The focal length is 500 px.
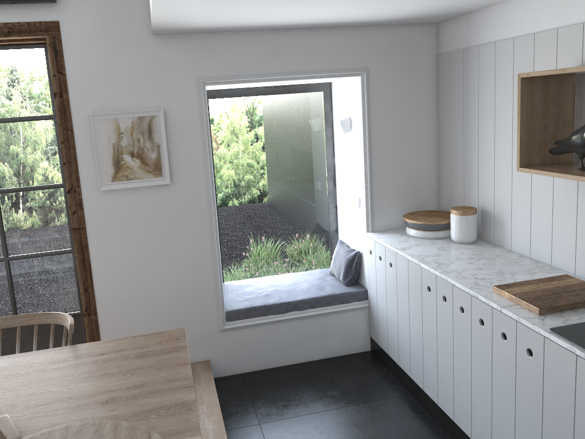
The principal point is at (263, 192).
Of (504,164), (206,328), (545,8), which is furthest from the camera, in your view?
(206,328)

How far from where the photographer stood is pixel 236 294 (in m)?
3.72

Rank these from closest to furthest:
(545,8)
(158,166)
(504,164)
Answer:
1. (545,8)
2. (504,164)
3. (158,166)

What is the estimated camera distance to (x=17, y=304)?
10.7 ft

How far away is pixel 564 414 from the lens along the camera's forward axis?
1868 millimetres

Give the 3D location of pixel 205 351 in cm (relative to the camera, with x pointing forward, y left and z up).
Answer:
(343, 39, -108)

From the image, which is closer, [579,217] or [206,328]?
[579,217]

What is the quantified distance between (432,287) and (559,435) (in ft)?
3.06

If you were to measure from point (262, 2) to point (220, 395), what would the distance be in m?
2.39

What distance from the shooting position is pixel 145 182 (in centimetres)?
316

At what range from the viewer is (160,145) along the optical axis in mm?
3147

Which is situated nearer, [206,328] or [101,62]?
[101,62]

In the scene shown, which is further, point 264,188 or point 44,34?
point 264,188

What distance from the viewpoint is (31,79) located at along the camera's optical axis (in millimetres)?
3089

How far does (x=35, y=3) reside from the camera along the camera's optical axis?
290 centimetres

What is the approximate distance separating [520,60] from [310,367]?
234cm

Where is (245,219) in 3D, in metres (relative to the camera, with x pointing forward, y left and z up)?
(3.97, 0.14, -0.21)

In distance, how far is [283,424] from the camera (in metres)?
2.91

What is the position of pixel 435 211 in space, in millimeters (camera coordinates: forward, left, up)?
(3537, -1207, -132)

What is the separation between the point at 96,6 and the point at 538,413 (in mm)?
3027

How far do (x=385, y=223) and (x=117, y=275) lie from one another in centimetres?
186

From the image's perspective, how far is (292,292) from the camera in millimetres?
3665

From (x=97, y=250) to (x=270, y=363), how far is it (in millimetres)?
1427
